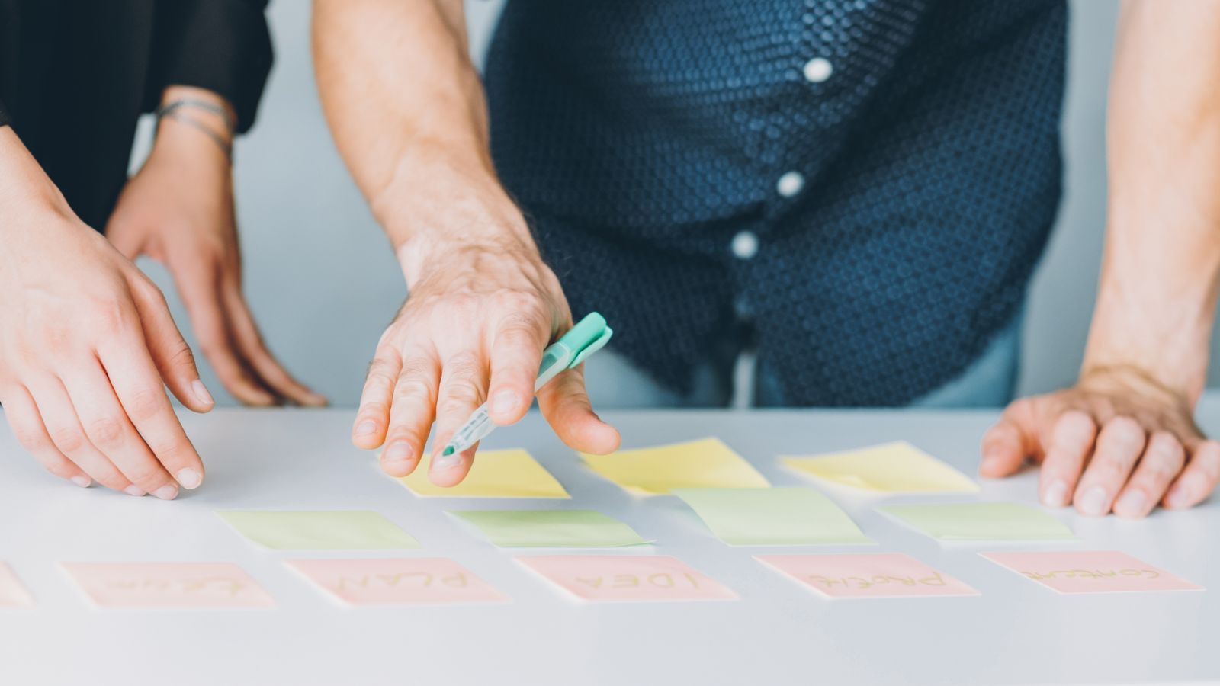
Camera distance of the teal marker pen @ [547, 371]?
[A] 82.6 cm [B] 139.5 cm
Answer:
[A]
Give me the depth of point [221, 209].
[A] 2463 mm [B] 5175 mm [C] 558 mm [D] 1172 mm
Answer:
[D]
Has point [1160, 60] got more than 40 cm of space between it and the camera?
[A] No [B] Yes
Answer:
[B]
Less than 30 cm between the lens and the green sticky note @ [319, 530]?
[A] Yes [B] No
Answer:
[B]
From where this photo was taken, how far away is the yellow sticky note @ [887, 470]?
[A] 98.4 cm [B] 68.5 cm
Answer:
[A]
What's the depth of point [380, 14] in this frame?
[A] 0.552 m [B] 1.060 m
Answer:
[B]
